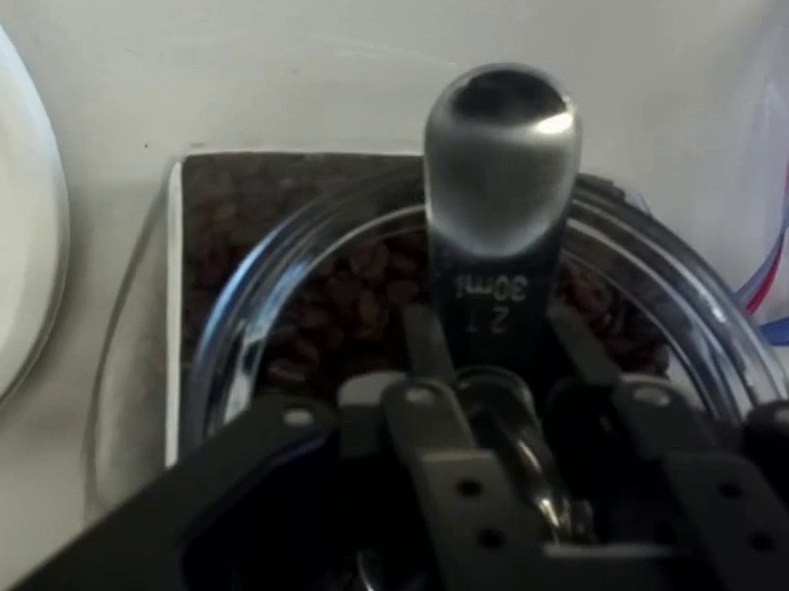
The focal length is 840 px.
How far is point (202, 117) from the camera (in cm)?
27.3
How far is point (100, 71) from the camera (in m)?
0.26
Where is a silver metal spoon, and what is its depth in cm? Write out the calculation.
Pixel: (504, 140)
Edge pixels: (502, 64), (502, 365)
Size in pixels = 365 - 64 = 301 px
Physical size ~ 5.9 cm
Distance from the camera = focal length * physical size / size in pixels = 840 * 5.9 / 301 = 16.5 cm
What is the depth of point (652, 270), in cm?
19.2
